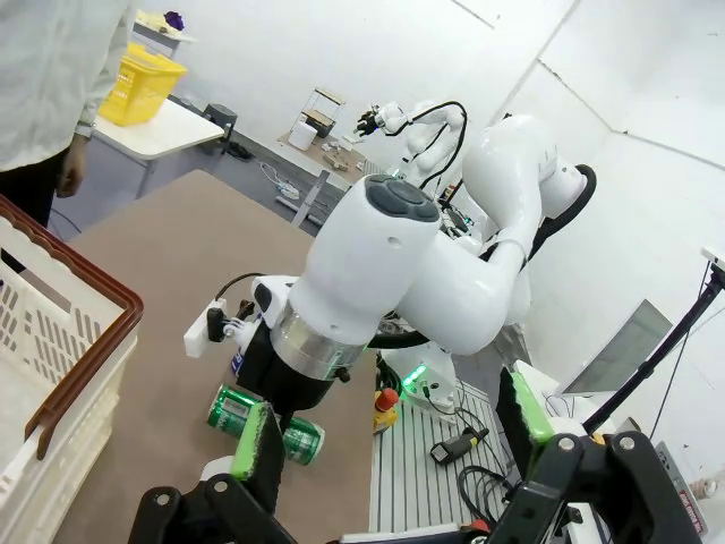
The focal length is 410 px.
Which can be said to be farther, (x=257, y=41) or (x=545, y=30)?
(x=257, y=41)

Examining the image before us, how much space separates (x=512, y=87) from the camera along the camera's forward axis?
10.354 feet

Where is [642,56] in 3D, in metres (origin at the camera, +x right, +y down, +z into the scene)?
(2.556, -2.027, 2.738)

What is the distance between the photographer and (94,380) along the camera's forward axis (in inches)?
9.19

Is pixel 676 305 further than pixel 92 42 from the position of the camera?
Yes

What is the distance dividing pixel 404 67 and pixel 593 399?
299.6cm

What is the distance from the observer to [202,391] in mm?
508

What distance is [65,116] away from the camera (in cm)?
54.6

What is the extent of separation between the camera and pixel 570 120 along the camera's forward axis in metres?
3.21

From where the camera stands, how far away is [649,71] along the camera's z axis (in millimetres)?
2797

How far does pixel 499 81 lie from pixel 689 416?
2.94 m

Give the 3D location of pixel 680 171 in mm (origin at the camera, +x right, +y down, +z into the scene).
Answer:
(2222, -745, 2205)

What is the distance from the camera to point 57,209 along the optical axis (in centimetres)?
172.6

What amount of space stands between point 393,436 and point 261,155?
350.9 centimetres

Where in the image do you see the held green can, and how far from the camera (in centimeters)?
[232, 410], 43.5 centimeters

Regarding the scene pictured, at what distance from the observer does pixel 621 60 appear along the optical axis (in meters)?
2.82

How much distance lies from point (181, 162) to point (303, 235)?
7.777 feet

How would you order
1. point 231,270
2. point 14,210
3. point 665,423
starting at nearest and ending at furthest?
1. point 14,210
2. point 231,270
3. point 665,423
